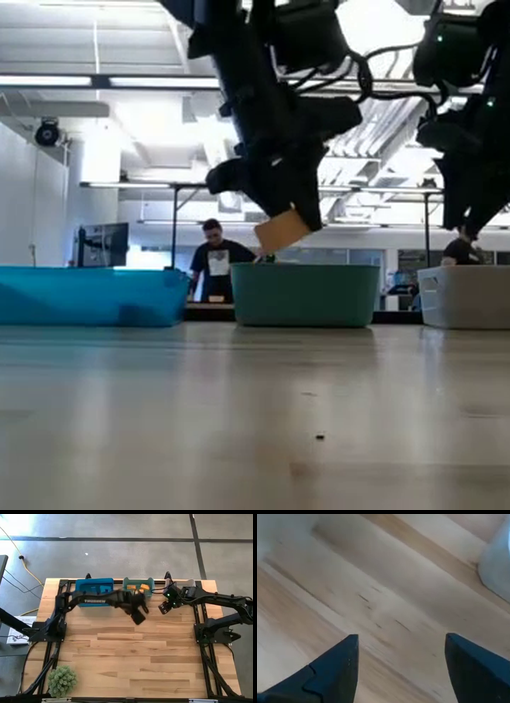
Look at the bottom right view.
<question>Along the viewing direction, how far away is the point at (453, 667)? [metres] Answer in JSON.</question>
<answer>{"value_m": 0.095}</answer>
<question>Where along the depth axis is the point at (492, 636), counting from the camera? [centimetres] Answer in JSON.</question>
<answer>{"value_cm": 22.3}</answer>
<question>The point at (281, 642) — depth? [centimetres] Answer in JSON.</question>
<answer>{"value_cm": 22.8}</answer>
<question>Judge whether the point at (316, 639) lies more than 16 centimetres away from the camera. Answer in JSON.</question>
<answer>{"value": true}</answer>
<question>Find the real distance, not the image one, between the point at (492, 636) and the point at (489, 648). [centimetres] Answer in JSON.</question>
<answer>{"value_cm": 1.1}</answer>
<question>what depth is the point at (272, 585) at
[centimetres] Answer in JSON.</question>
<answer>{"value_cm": 23.1}</answer>
